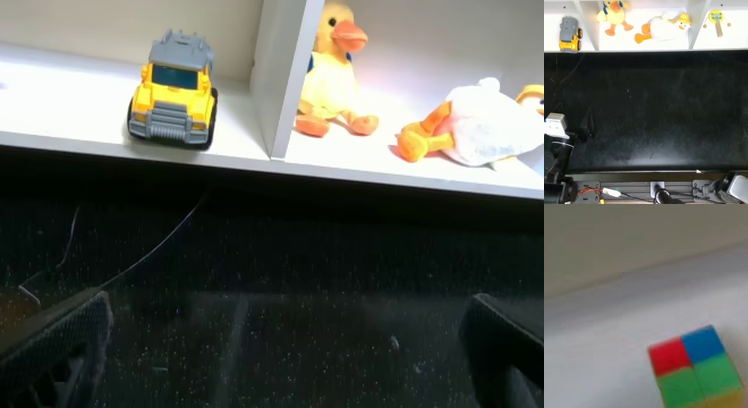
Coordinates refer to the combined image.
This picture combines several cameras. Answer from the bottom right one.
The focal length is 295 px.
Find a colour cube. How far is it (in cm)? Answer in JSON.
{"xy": [697, 377], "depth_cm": 19.1}
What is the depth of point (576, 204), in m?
0.259
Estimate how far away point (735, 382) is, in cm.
18.6
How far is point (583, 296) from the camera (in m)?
0.324
